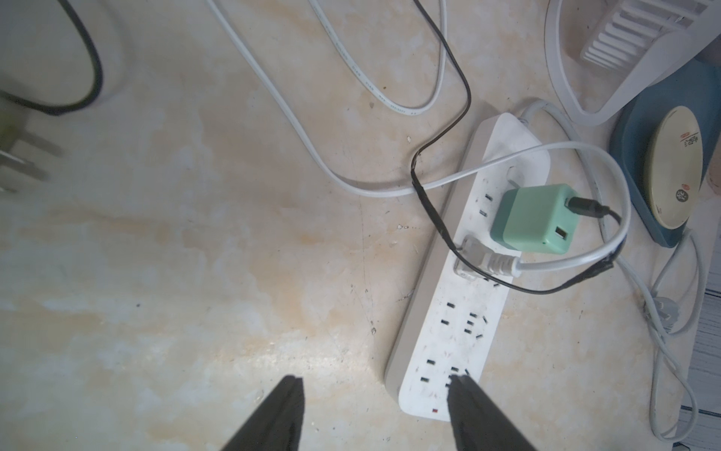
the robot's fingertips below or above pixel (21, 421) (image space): above
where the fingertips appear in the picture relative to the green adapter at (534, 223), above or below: below
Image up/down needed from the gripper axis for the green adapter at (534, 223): up
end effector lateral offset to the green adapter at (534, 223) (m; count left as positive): -0.112
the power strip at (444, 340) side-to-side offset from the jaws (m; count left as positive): -0.058
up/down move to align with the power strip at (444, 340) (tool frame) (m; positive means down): 0.061
